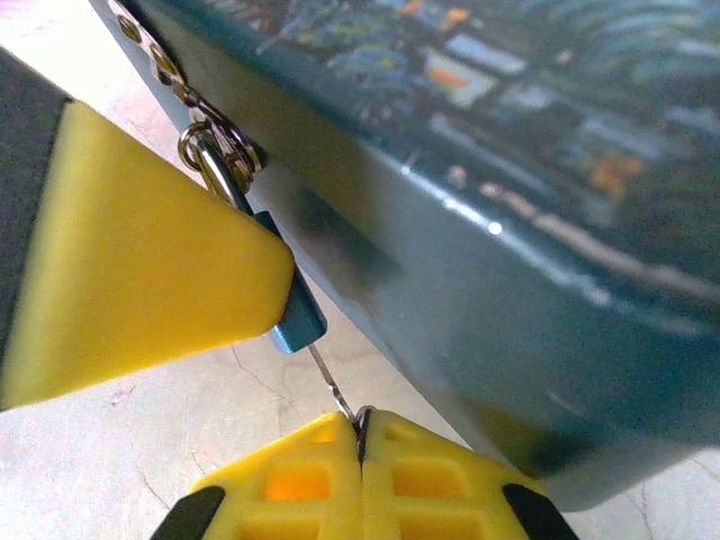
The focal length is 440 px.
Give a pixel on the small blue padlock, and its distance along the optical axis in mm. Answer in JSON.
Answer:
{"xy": [295, 321], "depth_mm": 83}

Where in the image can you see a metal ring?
(186,144)

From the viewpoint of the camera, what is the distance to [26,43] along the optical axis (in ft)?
1.198

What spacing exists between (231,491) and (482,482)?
36 millimetres

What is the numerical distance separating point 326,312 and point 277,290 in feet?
0.232

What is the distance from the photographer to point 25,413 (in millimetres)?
185

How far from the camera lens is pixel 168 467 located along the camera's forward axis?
146 mm

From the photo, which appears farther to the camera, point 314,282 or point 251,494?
point 314,282

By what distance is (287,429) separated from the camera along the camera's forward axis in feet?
0.442

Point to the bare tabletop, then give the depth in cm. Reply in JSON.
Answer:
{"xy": [114, 451], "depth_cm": 15.8}

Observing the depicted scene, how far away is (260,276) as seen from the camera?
0.236 feet

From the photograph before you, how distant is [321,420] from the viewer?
3.39 inches

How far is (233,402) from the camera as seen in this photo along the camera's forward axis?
146mm

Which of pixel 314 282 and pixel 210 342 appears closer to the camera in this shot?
pixel 210 342

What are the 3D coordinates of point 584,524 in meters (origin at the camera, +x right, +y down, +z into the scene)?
(0.051, 0.056, 0.097)

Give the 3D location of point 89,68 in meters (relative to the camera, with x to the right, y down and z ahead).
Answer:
(-0.180, -0.138, 0.297)

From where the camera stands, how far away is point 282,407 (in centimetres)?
13.8

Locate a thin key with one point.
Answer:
(334,388)

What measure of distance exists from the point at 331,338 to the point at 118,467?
0.090 meters

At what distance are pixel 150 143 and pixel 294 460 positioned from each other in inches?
8.24

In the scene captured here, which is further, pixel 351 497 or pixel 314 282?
pixel 314 282
